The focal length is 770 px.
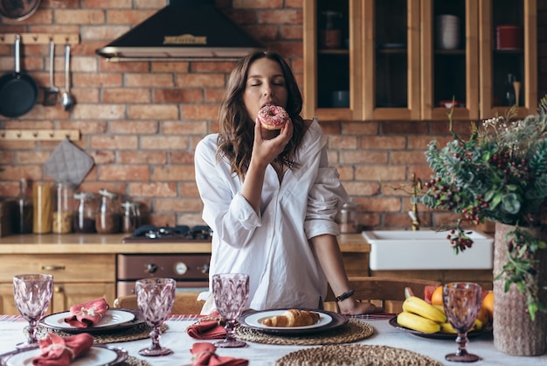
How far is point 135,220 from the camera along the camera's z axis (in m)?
3.81

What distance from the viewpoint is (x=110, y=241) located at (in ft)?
11.3

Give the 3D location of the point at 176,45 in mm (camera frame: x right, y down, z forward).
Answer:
(-429, -608, 3441)

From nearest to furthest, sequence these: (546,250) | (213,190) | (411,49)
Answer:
(546,250), (213,190), (411,49)

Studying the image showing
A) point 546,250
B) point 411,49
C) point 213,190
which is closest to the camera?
point 546,250

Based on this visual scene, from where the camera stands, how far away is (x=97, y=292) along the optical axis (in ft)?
10.9

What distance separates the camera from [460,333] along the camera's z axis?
1449mm

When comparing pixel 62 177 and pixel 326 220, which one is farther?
pixel 62 177

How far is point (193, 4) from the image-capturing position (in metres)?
3.61

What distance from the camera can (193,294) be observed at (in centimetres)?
215

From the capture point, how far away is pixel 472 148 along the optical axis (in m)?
1.42

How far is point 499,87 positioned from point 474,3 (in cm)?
41

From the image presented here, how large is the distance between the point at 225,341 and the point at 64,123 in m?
2.58

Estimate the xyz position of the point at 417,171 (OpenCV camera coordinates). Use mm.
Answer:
(728, -60, 3920)

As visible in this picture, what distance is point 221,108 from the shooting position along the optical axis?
232cm

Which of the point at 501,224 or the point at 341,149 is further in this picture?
the point at 341,149

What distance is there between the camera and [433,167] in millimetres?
1481

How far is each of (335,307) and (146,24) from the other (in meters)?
1.70

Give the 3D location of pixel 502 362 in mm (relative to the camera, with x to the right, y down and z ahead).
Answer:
(428, 334, 1445)

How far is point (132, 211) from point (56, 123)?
0.60m

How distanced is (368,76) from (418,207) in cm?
74

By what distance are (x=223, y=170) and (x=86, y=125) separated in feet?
6.16

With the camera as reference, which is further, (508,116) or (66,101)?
(66,101)
